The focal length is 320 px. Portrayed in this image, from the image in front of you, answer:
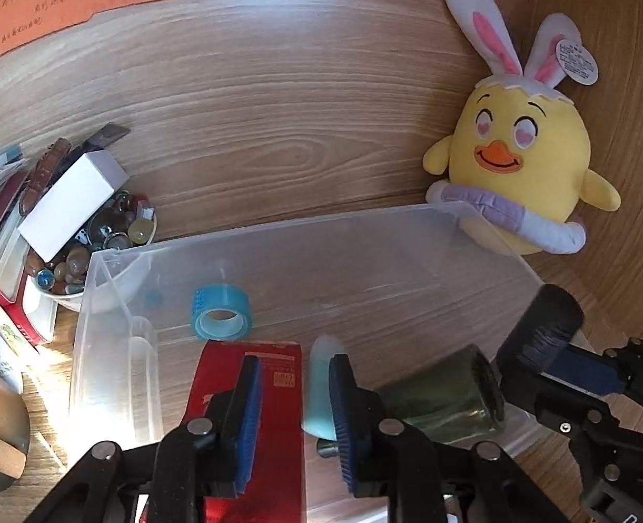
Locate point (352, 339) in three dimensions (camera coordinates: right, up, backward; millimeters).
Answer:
(22, -53, -219)

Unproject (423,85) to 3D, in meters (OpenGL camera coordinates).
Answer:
(0.106, 0.181, -0.286)

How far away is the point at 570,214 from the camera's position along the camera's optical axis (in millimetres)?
241

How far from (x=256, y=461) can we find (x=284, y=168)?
0.818ft

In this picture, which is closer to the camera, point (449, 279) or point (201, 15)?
point (201, 15)

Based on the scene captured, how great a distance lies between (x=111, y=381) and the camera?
129 mm

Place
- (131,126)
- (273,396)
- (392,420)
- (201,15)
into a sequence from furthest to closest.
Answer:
(131,126) > (201,15) > (273,396) > (392,420)

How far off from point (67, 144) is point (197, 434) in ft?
0.690

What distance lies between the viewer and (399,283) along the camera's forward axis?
0.842 feet

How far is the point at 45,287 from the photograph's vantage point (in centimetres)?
15.8

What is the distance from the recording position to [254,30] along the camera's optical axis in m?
0.199

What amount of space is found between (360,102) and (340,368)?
0.254m

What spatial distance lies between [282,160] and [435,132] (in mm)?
180

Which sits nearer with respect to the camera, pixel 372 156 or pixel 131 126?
pixel 131 126

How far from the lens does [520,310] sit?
7.31 inches

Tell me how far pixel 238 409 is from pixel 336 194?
0.279m

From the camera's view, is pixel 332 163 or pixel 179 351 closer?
pixel 179 351

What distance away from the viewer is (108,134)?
0.179m

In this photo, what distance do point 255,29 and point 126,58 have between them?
9.9 cm

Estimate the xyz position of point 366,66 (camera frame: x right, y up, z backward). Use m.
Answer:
(0.043, 0.176, -0.254)

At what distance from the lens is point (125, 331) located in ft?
0.564

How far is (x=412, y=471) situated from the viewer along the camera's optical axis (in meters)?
0.058

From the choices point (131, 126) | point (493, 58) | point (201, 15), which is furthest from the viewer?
point (493, 58)
